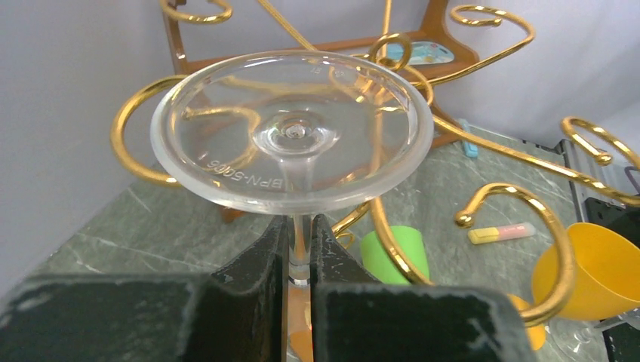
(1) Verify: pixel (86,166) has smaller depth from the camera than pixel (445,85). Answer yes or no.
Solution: yes
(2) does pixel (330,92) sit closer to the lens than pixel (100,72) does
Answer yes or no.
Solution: yes
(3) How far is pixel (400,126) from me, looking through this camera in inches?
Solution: about 5.4 inches
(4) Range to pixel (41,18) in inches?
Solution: about 12.8 inches
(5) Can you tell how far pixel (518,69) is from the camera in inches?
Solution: about 26.2 inches
